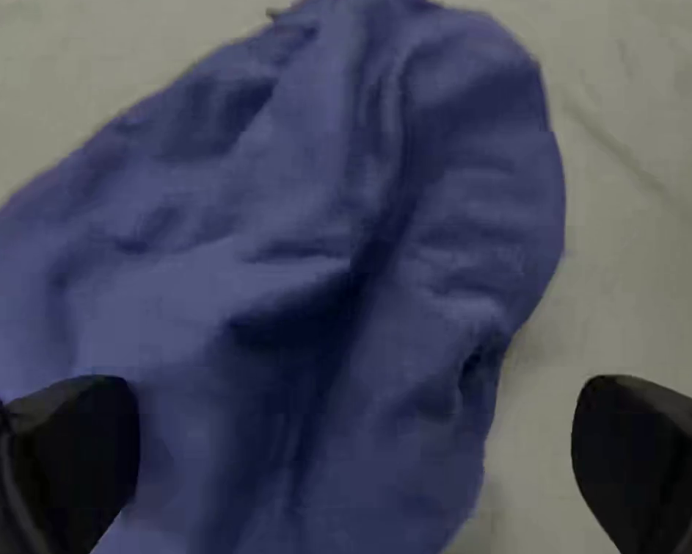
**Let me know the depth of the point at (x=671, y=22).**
23.7cm

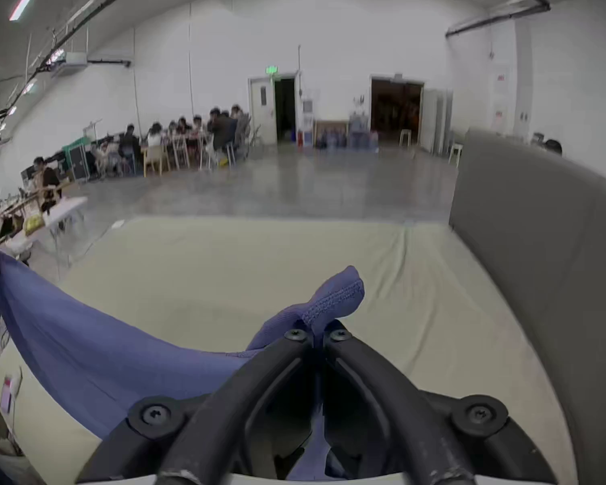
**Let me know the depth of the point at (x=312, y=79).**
525.8cm

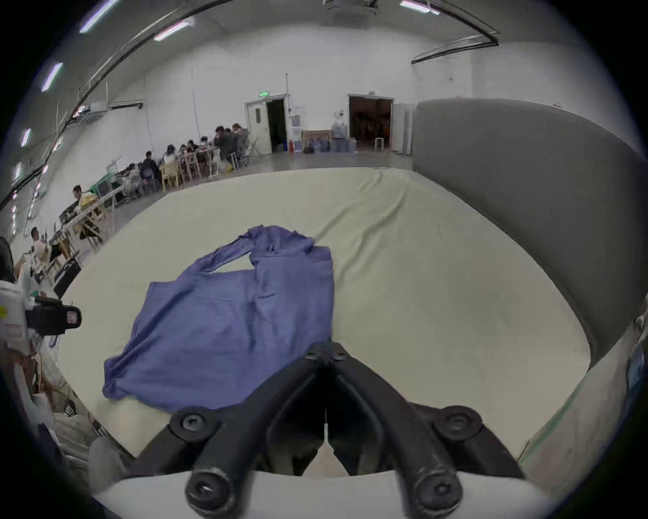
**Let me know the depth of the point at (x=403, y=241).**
46.4cm

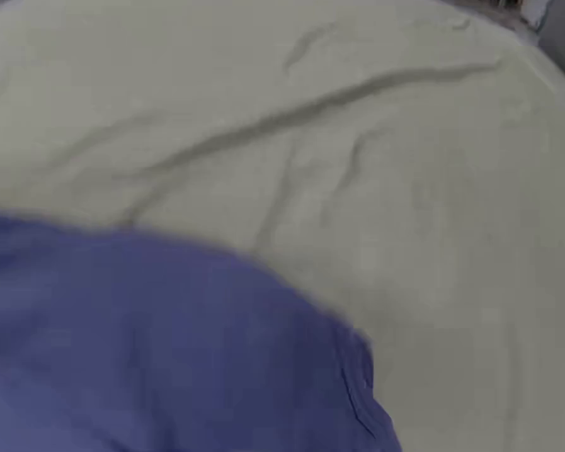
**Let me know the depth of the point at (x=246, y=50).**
47.5cm

